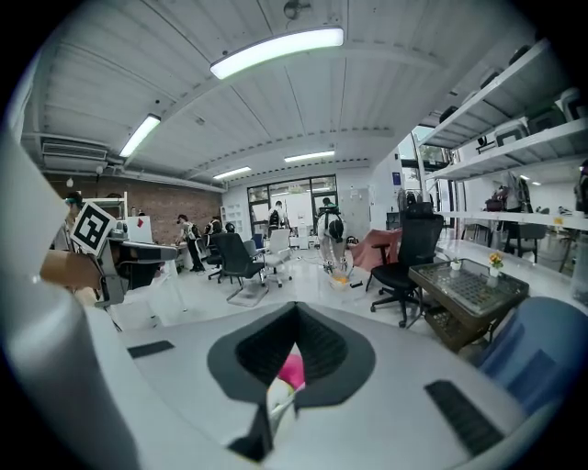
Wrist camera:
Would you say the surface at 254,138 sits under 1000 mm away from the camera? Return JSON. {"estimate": false}
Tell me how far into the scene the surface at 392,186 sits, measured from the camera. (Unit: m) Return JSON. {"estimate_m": 4.089}
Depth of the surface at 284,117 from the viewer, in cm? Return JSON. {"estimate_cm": 209.6}
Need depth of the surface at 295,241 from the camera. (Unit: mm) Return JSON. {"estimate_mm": 4966}
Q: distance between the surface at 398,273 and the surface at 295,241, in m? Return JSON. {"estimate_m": 3.933}
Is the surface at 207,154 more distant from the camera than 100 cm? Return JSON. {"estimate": true}
